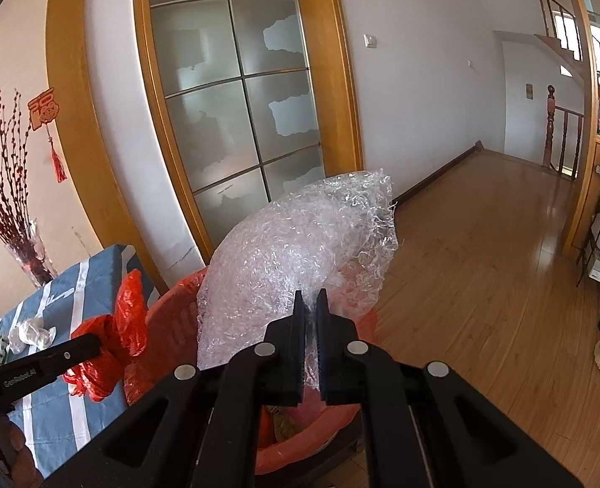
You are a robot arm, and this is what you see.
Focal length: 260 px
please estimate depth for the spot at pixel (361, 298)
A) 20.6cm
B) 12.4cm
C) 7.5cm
B)
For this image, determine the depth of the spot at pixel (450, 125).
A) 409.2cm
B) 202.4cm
B)
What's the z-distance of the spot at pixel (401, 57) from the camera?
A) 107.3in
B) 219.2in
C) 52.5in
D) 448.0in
C)
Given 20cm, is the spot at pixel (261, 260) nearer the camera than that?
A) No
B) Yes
B)
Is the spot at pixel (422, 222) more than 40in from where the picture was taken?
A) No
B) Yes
B)
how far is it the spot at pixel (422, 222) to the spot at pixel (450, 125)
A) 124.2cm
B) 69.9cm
A)
